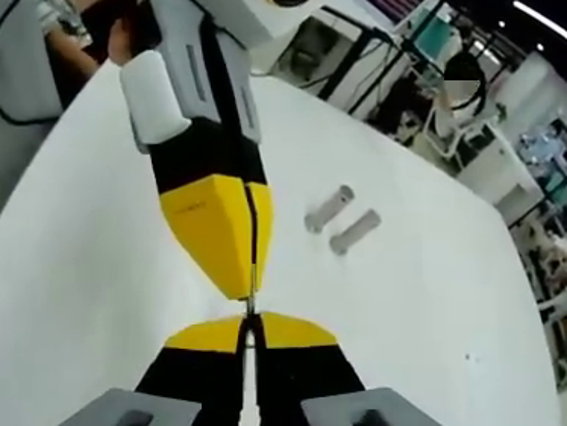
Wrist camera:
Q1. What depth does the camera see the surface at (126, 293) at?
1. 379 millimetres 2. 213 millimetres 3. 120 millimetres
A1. 2

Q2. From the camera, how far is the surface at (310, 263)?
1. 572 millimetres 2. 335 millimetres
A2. 2

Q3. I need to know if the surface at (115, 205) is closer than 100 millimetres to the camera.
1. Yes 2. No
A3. 2

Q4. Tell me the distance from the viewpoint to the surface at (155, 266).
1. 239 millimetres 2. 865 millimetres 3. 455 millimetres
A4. 1

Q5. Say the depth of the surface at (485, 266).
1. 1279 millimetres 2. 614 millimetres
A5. 2

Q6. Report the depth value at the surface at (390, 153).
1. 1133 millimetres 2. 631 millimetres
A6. 2

